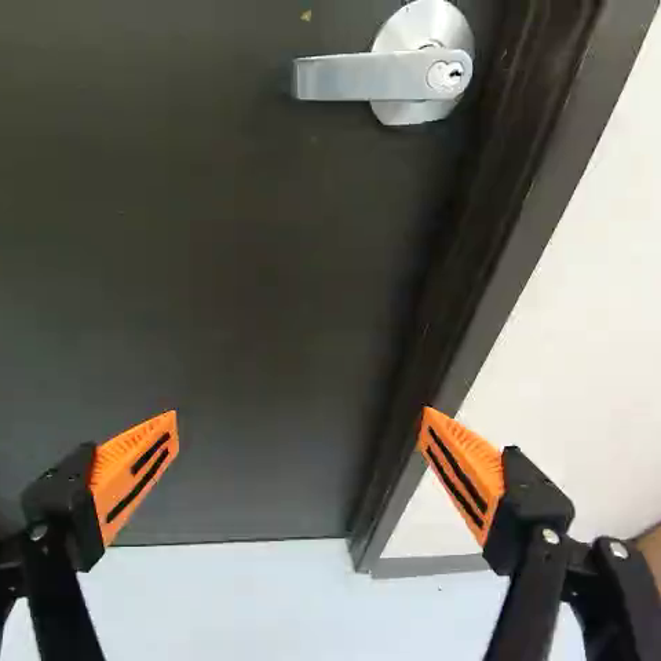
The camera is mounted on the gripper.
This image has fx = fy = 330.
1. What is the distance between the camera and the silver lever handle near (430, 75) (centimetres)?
21.5
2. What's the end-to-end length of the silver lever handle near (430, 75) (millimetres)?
120
